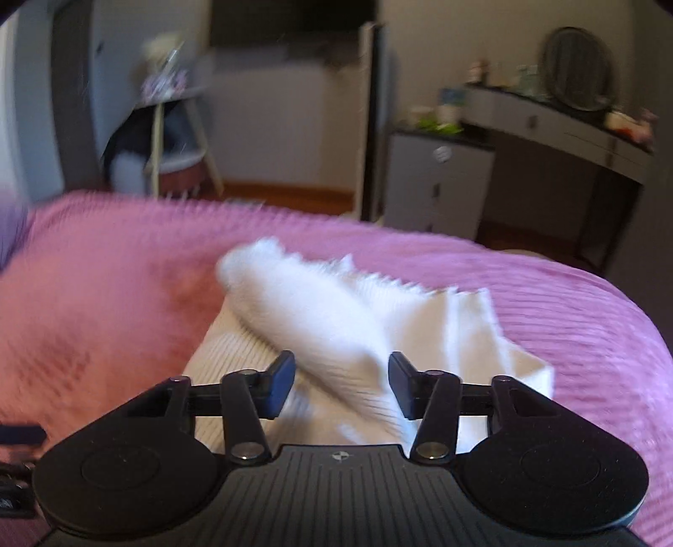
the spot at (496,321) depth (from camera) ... 25.7 cm
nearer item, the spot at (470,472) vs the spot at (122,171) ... the spot at (470,472)
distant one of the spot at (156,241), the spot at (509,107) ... the spot at (509,107)
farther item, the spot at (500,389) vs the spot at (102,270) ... the spot at (102,270)
